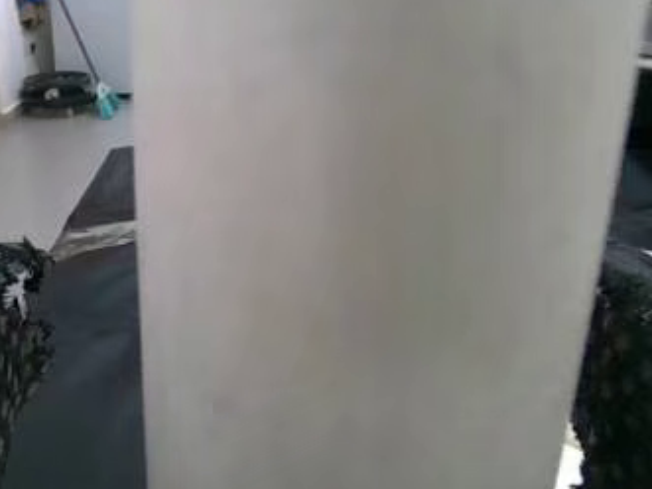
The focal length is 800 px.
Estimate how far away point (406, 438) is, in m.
0.064
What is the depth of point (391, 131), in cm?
5.7
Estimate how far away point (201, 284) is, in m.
0.065
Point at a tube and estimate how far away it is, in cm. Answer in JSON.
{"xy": [371, 231], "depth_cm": 5.8}
